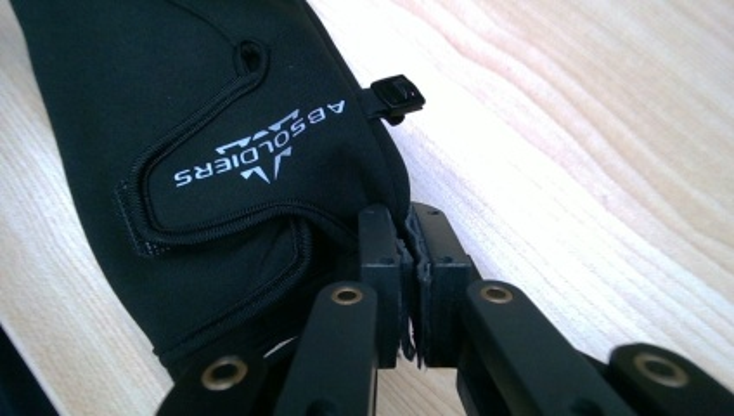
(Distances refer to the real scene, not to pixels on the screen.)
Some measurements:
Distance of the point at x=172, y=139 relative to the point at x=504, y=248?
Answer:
Approximately 0.133 m.
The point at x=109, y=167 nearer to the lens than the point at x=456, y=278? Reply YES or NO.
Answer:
NO.
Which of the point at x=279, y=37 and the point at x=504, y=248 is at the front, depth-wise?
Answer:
The point at x=279, y=37.
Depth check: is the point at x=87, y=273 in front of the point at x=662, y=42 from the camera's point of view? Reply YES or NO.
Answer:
YES.
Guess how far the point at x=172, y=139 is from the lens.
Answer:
Approximately 0.096 m.
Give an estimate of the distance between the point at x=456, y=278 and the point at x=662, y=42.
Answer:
Approximately 0.207 m.
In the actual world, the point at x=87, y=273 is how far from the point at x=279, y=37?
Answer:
Approximately 0.125 m.
